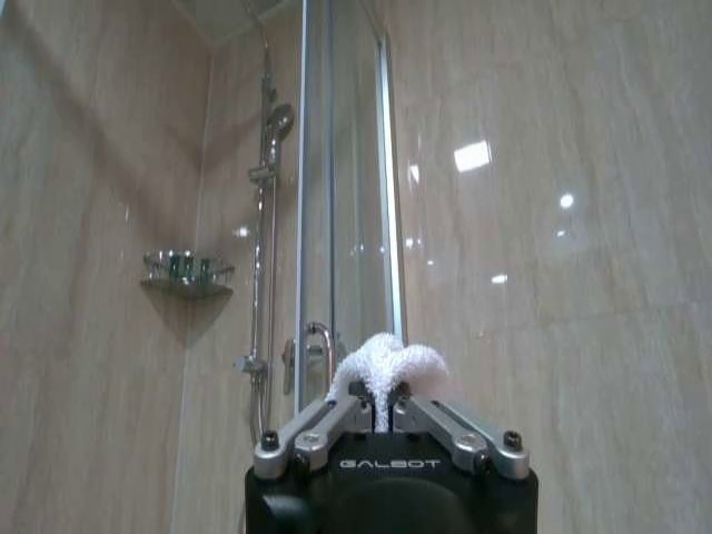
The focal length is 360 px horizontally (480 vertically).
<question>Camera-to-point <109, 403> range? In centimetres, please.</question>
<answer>Around 109.6 cm</answer>
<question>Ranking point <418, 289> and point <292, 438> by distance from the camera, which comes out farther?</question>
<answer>Point <418, 289></answer>
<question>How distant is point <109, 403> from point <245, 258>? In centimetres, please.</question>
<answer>Around 53.9 cm</answer>
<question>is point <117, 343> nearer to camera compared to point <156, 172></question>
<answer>Yes</answer>
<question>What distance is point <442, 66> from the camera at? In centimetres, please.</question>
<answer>Around 118.3 cm</answer>
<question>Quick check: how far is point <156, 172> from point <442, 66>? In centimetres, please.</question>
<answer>Around 106.7 cm</answer>
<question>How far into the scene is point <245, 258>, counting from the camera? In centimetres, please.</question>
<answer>Around 134.2 cm</answer>
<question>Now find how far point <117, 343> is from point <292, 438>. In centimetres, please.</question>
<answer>Around 125.5 cm</answer>
